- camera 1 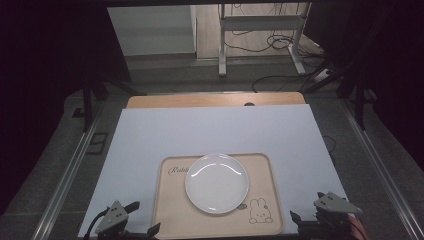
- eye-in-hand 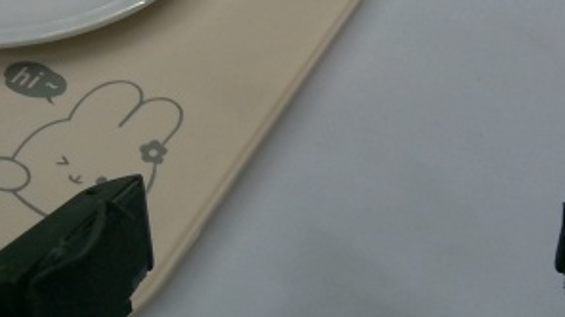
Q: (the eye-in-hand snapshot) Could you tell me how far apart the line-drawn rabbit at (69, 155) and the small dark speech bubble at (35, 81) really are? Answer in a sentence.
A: The small dark speech bubble at (35, 81) lies at a distance from the line-drawn rabbit at (69, 155) of about 49 mm.
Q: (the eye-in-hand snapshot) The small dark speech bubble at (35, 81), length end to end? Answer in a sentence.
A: Based on the photo, the length of the small dark speech bubble at (35, 81) is estimated at 31 mm.
